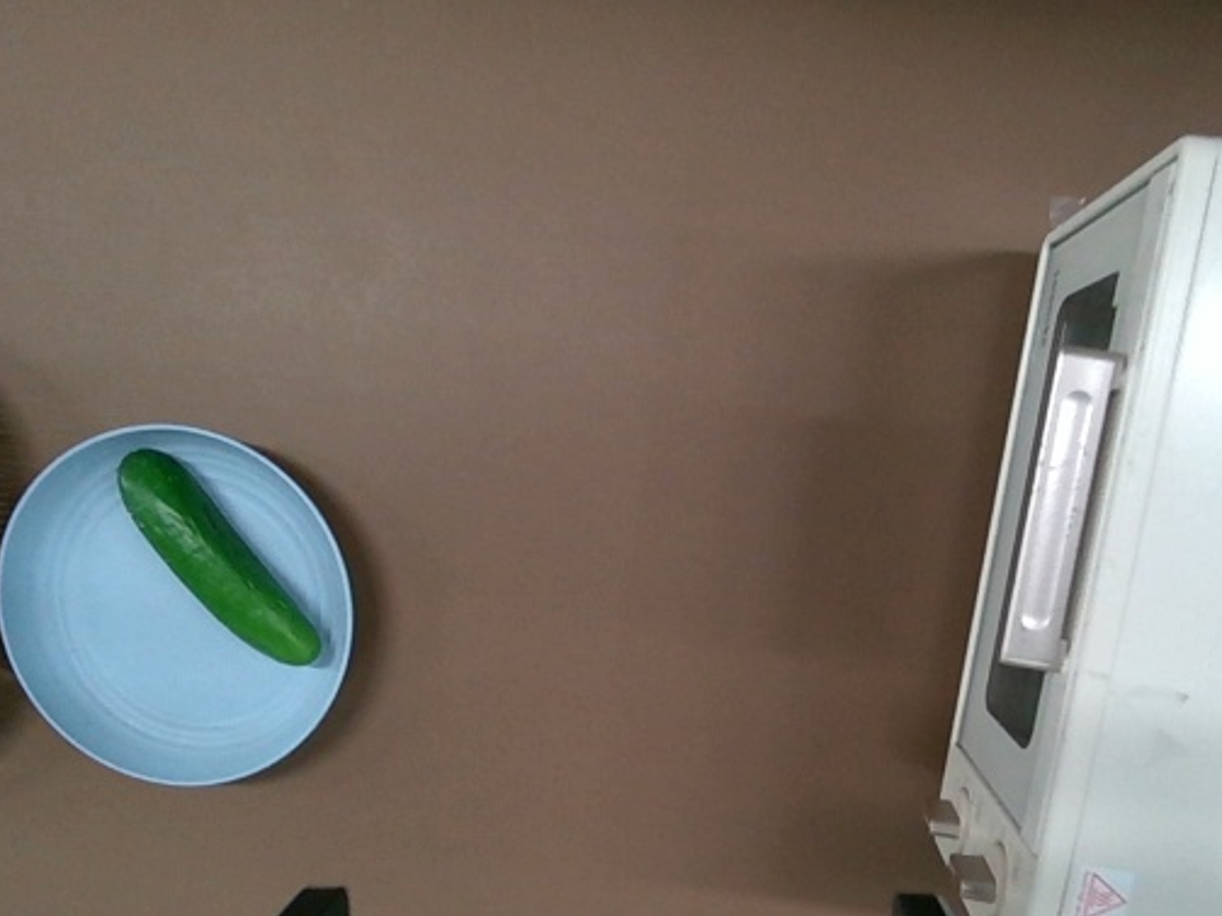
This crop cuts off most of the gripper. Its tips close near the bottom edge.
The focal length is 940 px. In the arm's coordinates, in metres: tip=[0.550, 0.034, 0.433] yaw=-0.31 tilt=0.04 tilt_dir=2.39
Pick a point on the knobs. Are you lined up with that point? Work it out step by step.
Knobs: at (977, 885)
Where the gripper would land: (711, 582)
Gap right in the image ≈ 0.128 m
Gap up in the image ≈ -0.126 m
Image right, in the arm's axes = (cos(yaw), sin(yaw)) = (cos(-0.31), sin(-0.31)) = (0.952, -0.305)
Image up, in the arm's axes = (-sin(yaw), cos(yaw)) = (0.305, 0.952)
Move = gap right * image right + gap up * image up = 0.128 * (0.952, -0.305) + (-0.126) * (0.305, 0.952) = (0.083, -0.159) m
Target = tip + move = (0.550, 0.034) + (0.083, -0.159) = (0.633, -0.125) m
Distance to move = sqrt(0.083^2 + (-0.159)^2) = 0.179 m
Lined up (within 0.02 m)? 0.179 >= 0.02, so no
